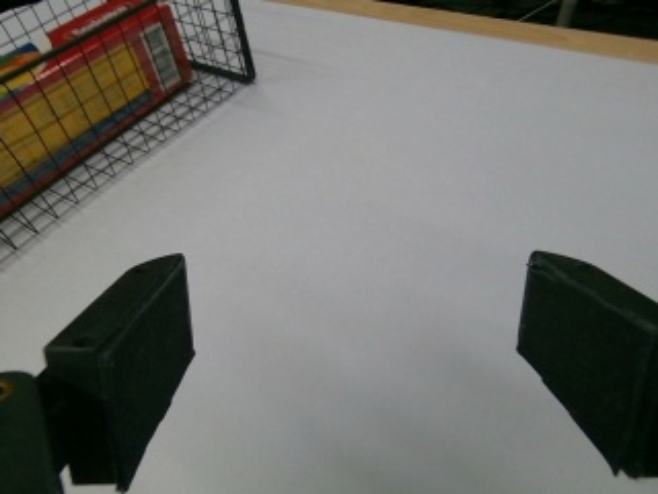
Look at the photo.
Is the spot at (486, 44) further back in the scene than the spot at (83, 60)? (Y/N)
Y
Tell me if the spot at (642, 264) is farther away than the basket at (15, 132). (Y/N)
N
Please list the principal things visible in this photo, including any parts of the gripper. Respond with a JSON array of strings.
["black wire mesh basket", "red and yellow packaging inside the basket", "white surface", "wooden edge", "two dark gripper fingers"]
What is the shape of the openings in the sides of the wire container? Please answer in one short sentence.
The openings are roughly rectangular, formed by a grid of crossing wires.
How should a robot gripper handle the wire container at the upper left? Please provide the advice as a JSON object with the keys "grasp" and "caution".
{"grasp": "Close the fingers gently on the thicker frame along the rim.", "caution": "Avoid bending or snagging the thin wires, and keep the container level so that its contents do not fall out."}
